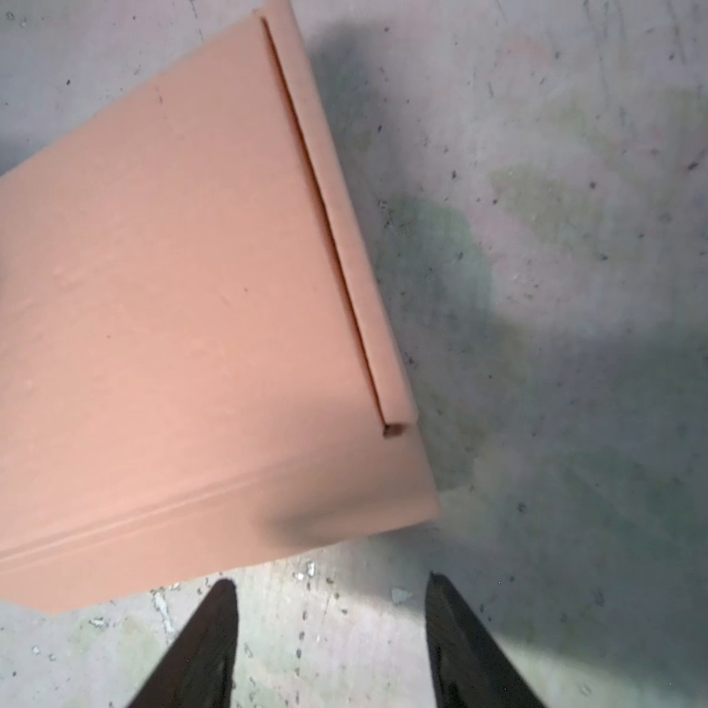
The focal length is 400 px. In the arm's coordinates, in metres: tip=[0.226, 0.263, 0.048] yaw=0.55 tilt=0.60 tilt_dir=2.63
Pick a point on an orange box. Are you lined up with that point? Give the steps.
Orange box: at (157, 404)
Where the gripper would land if lowered straight down: (357, 542)
Error right in the picture ≈ -0.042 m
Error up in the picture ≈ 0.043 m
Picture right, in the arm's axes = (cos(yaw), sin(yaw)) = (cos(0.55), sin(0.55)) = (0.853, 0.523)
Picture up, in the arm's axes = (-sin(yaw), cos(yaw)) = (-0.523, 0.853)
Move = error right × picture right + error up × picture up = -0.042 × (0.853, 0.523) + 0.043 × (-0.523, 0.853) = (-0.058, 0.015) m
Target = tip + move = (0.226, 0.263) + (-0.058, 0.015) = (0.168, 0.278) m
Length of the move = √((-0.058)² + 0.015²) = 0.060 m
Lined up (within 0.02 m)? 0.060 ≥ 0.02, so no
